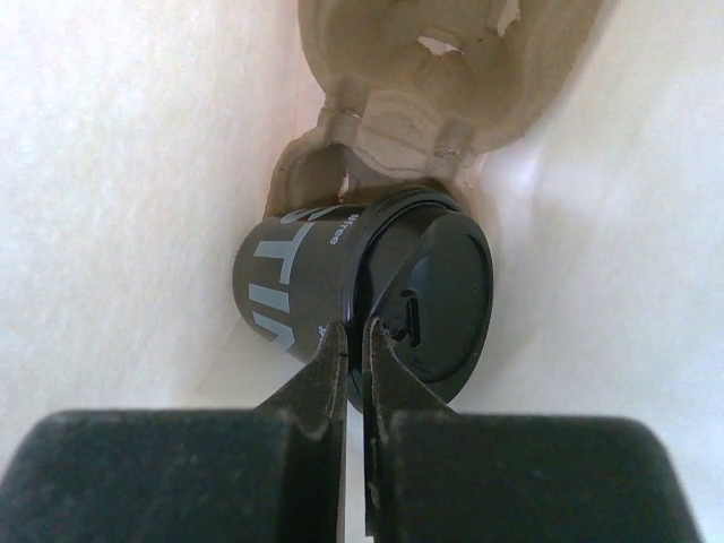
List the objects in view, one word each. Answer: cup, lid, carrier, gripper
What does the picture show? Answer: A gripper's two dark fingers are at a black lidded cup lying on its side next to a brown molded carrier, with pale surfaces on either side.
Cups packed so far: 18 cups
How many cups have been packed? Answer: 18 cups have been packed so far.
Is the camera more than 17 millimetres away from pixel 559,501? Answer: yes
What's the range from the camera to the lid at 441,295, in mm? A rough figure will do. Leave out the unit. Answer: 174
